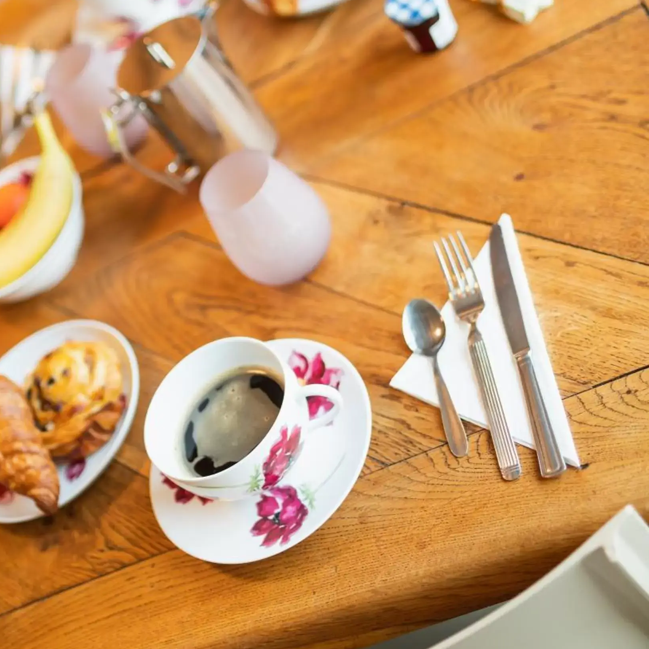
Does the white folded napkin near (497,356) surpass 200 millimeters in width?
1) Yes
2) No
2)

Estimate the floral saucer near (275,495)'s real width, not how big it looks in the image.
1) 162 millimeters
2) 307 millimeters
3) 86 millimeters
1)

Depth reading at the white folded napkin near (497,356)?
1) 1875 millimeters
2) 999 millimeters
2)

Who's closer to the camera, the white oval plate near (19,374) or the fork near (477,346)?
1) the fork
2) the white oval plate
1)

